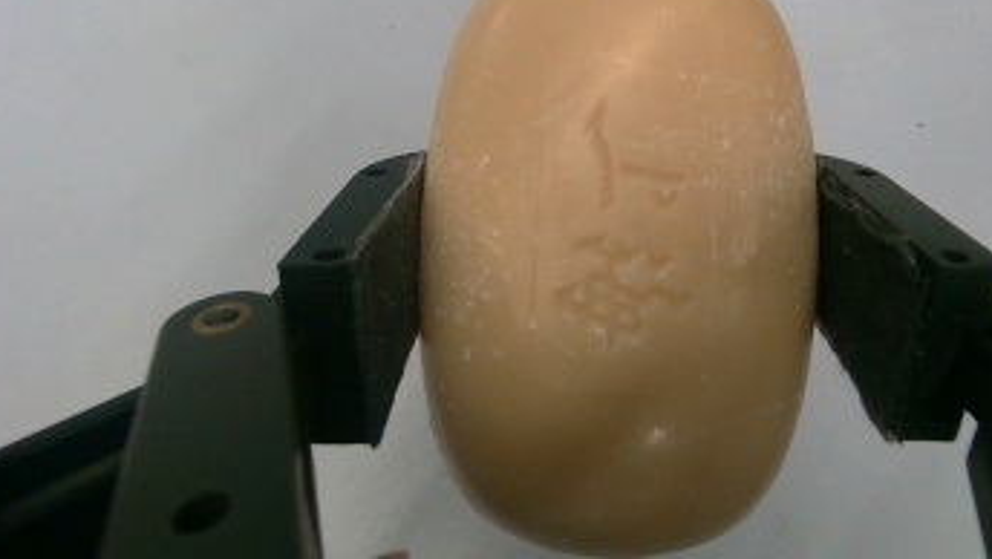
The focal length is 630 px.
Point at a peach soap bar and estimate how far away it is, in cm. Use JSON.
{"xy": [618, 220], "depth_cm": 7.6}
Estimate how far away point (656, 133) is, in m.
0.077
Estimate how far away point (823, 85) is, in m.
0.171
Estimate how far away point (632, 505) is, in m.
0.079
